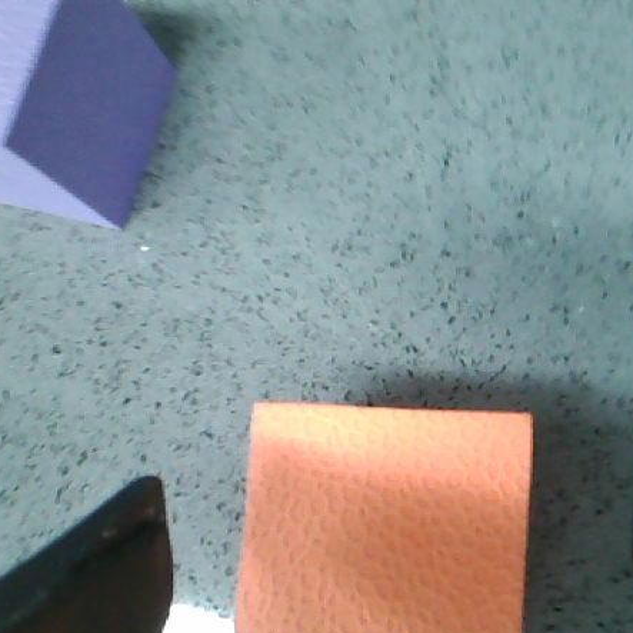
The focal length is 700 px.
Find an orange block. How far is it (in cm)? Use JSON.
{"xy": [383, 575], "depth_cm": 14.0}
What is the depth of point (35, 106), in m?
0.181
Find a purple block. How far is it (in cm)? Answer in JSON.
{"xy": [56, 86], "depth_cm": 18.6}
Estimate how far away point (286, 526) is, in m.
0.145
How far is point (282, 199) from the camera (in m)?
0.228
